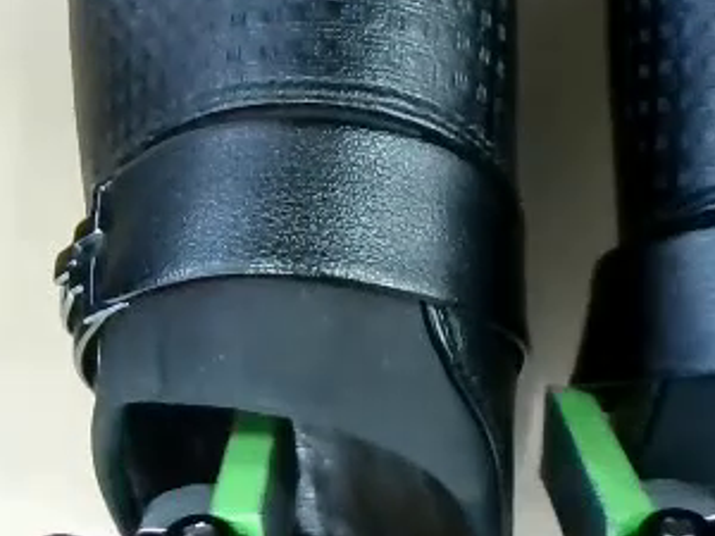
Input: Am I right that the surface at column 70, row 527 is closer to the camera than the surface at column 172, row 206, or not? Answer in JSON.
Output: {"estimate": false}
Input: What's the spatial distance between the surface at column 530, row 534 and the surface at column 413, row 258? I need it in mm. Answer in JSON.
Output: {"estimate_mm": 147}
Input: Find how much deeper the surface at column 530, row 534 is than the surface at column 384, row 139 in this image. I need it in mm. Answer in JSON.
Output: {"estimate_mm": 114}
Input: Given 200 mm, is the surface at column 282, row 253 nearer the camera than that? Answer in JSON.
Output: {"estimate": true}
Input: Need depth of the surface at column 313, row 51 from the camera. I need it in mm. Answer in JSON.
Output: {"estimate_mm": 121}
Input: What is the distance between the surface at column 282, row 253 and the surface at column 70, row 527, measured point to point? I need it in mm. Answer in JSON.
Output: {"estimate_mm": 184}
